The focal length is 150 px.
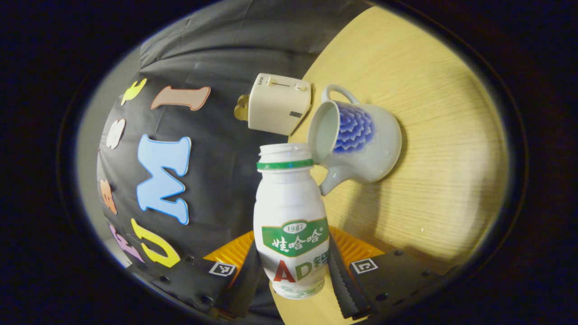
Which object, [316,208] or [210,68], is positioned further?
[210,68]

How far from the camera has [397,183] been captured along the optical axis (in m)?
0.11

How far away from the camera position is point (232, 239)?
0.50 metres

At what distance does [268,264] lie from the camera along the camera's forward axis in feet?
0.27

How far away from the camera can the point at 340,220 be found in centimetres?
19.1

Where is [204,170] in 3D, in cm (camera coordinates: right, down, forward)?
(-31.9, 1.9, 47.7)

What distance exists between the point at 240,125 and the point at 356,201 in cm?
50.7

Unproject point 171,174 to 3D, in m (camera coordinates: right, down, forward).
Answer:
(-0.467, 0.034, 0.429)

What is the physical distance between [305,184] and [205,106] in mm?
605

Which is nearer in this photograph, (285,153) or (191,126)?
(285,153)

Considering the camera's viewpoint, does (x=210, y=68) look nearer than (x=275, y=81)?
No

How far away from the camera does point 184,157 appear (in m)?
0.45

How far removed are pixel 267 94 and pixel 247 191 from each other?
0.39 metres

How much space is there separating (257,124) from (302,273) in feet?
1.60

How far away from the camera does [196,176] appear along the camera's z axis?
1.524ft

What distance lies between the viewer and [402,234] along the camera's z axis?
3.37 inches

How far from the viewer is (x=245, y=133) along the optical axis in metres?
0.53
